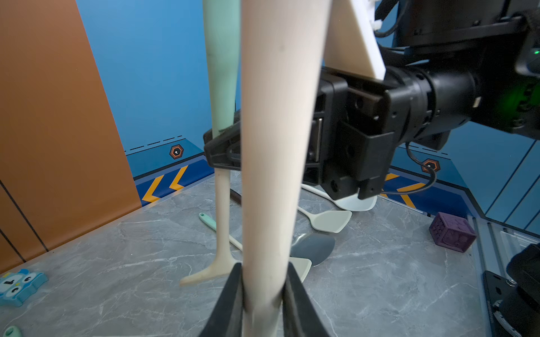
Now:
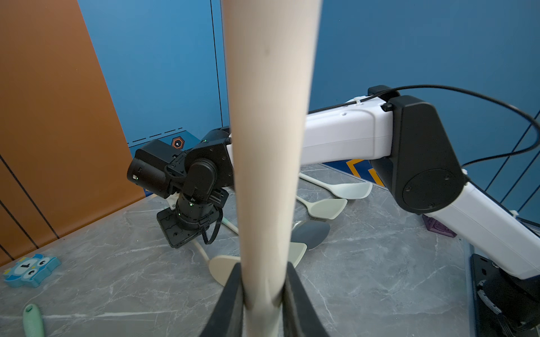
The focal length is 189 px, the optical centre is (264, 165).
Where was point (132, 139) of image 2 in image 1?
[130, 146]
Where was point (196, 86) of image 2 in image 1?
[196, 94]
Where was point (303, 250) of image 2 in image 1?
[307, 266]
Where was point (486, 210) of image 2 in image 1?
moved
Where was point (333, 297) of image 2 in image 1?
[340, 319]
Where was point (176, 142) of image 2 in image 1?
[175, 150]
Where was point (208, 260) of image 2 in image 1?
[207, 277]
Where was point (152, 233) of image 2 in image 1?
[147, 246]
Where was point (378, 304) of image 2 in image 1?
[389, 327]
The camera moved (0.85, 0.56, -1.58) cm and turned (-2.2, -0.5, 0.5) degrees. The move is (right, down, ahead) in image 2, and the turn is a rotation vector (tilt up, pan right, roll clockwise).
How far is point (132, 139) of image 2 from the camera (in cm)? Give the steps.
Same point in image 1: (130, 146)
Lens distortion: small
Without the rotation = (130, 146) rotated by (2.2, 0.5, -0.5) degrees = (132, 140)
Shift in y = 140 - 139 = 1 px, too small to triangulate
Depth ≈ 51.9 cm
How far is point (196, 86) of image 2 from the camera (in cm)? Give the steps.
Same point in image 1: (196, 94)
Lens distortion: small
Without the rotation = (196, 94) rotated by (2.2, 0.5, -0.5) degrees = (196, 86)
Shift in x = 196 - 196 = 0 px, too small to triangulate
Depth ≈ 61.0 cm
